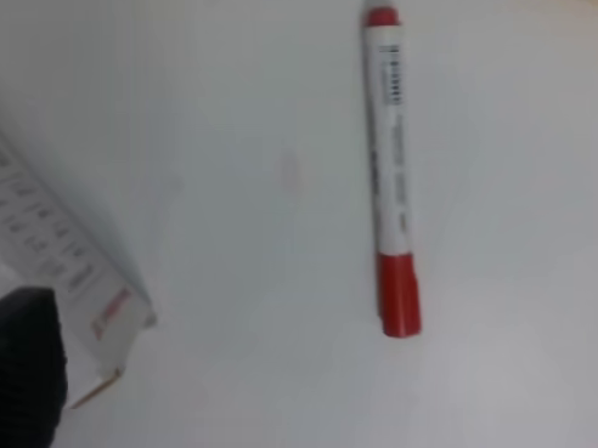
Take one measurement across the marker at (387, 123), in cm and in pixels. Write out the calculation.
Real size ≈ 14.1 cm
Edge pixels: (380, 8), (401, 336)
Size in the image = √((401 - 380)² + (336 - 8)²) = 329 px
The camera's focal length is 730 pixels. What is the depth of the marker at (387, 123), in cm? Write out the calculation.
Distance from the camera = focal length × real size / size in the image = 730 × 14.1 / 329 = 31.3 cm
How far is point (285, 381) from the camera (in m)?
0.333
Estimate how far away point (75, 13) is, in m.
0.311
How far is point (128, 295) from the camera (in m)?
0.317
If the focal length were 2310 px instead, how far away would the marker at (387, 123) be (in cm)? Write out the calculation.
Distance from the camera = focal length × real size / size in the image = 2310 × 14.1 / 329 = 99.0 cm
